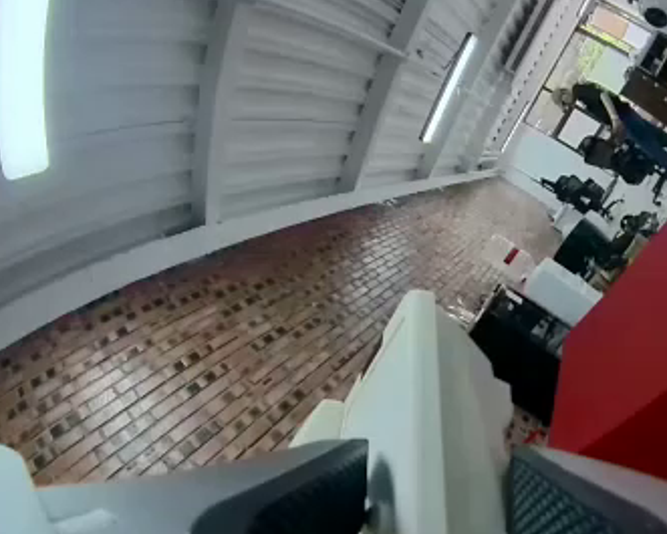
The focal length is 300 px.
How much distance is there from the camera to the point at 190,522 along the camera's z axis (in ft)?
0.151

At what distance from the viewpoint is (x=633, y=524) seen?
0.026 metres

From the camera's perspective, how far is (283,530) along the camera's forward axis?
2.28 inches

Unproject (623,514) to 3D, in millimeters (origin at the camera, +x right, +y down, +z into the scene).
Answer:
(52, 49, 30)

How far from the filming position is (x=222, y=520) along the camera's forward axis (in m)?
0.049

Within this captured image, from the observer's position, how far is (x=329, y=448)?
0.280ft

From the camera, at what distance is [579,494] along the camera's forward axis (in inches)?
1.67

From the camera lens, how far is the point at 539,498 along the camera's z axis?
56 millimetres

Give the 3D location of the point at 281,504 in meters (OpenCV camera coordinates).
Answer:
(-0.015, 0.051, 0.059)

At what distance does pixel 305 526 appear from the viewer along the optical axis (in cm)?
6.3

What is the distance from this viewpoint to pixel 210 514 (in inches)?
1.94
